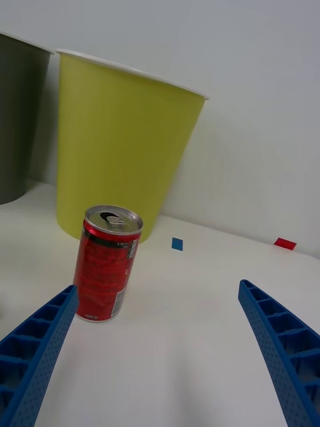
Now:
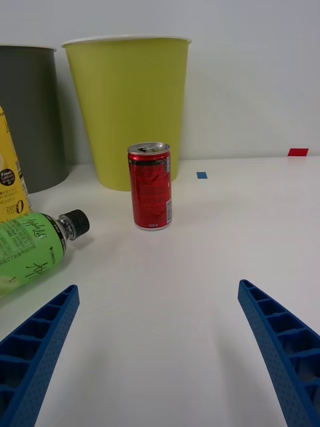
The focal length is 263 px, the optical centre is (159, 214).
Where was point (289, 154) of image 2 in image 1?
[276, 243]
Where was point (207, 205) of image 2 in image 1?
[170, 295]
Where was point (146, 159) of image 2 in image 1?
[104, 237]
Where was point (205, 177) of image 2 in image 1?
[181, 248]
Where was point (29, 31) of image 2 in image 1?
[32, 21]
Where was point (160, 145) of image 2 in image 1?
[133, 217]
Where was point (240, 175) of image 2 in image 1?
[220, 257]
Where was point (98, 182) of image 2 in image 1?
[55, 216]
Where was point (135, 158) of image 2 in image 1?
[90, 230]
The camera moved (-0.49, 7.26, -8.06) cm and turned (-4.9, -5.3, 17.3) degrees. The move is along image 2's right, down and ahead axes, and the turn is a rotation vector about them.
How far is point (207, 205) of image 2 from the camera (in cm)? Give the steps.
In image 1: (170, 295)
Lens distortion: small
Without the rotation = (170, 295) rotated by (4.9, 5.3, -17.3) degrees = (214, 262)
Disparity in y = 262 − 205 = 57 px
Pixels from centre = 262 − 214 = 48 px
Depth = (focal length × move down − pixels from centre × move ahead) / disparity = (263 × 7.26 − 48 × (-8.06)) / 57 = (1909.38 − (-386.88)) / 57 = 2296.26 / 57 = 40.3 cm
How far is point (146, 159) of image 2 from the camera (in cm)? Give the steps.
In image 1: (104, 237)
Lens distortion: small
Without the rotation = (104, 237) rotated by (4.9, 5.3, -17.3) degrees = (135, 226)
Disparity in y = 226 − 159 = 67 px
Pixels from centre = 226 − 214 = 12 px
Depth = (focal length × move down − pixels from centre × move ahead) / disparity = (263 × 7.26 − 12 × (-8.06)) / 67 = (1909.38 − (-96.72)) / 67 = 2006.1 / 67 = 29.9 cm
